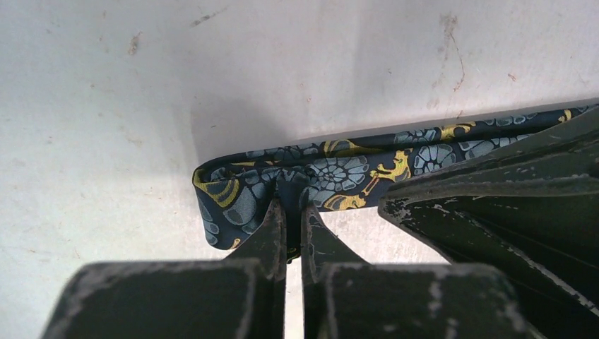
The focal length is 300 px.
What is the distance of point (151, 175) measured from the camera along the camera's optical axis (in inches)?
6.09

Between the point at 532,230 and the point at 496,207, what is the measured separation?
1.1 cm

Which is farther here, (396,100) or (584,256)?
(396,100)

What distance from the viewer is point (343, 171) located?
16.5cm

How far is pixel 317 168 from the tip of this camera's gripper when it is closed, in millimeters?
25

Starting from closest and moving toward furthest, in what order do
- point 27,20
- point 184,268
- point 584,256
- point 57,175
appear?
point 184,268
point 584,256
point 27,20
point 57,175

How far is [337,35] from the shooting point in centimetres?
14.8

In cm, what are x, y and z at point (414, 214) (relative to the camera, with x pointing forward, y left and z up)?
(11.9, -4.4, -1.7)

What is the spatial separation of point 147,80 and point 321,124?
86 millimetres

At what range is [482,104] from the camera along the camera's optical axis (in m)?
0.182

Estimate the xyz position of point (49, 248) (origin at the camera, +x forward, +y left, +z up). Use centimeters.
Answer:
(15.8, 13.3, -4.1)

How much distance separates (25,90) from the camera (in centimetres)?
12.8

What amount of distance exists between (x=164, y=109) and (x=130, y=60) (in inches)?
0.97

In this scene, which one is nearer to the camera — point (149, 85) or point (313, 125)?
point (149, 85)

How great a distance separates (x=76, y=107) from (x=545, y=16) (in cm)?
24.6

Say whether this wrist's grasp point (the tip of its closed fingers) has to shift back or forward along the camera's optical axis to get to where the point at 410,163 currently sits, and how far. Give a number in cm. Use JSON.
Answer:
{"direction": "forward", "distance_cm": 2.4}

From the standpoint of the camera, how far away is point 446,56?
16.4 cm

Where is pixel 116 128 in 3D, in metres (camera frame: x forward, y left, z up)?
(0.142, 0.087, 0.020)

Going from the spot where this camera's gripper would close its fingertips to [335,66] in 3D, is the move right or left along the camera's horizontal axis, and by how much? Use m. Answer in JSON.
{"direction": "right", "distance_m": 0.020}

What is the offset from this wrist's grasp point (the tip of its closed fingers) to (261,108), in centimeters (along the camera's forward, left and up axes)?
(0.4, 1.8, 4.9)

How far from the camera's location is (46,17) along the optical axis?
12.0cm

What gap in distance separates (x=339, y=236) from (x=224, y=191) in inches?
2.48

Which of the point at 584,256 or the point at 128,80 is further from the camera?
the point at 128,80

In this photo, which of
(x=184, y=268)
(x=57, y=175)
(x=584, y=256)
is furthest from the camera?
(x=57, y=175)

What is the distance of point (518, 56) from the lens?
0.174 metres

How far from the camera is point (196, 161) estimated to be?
15.7 cm

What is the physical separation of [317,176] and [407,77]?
73mm
